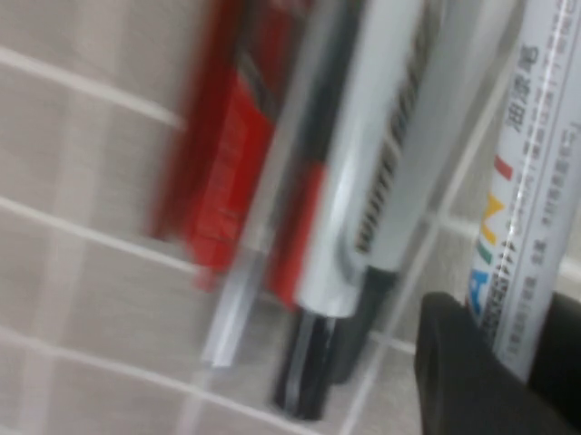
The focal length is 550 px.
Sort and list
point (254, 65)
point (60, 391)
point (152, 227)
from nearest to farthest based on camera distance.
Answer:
1. point (254, 65)
2. point (152, 227)
3. point (60, 391)

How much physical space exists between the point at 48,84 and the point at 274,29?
6.5 cm

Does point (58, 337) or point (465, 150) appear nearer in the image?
point (465, 150)

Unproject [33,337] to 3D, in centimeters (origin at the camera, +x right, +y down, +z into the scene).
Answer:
(-8.2, 3.7, 18.1)

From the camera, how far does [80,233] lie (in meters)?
0.17

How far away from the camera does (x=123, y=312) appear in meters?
0.17

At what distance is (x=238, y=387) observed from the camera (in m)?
0.18

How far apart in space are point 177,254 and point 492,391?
0.11m

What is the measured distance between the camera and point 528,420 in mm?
66

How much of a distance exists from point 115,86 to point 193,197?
3.7cm

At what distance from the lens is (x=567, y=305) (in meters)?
0.10

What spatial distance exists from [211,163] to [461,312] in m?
0.08

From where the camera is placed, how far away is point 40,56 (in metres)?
0.15

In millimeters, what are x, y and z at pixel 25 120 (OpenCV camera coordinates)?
(-73, -29, 156)

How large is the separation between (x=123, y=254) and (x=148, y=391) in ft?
0.16

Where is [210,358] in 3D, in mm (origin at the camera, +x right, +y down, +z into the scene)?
(-23, 42, 170)

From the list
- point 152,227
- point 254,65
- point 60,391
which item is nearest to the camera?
point 254,65

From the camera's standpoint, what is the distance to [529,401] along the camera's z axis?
0.07m

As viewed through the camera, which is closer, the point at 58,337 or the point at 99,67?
the point at 99,67

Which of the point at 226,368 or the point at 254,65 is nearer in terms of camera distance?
the point at 254,65

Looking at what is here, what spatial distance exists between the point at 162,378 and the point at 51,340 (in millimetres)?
38

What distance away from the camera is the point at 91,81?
0.15m

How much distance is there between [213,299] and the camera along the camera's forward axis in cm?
17.1
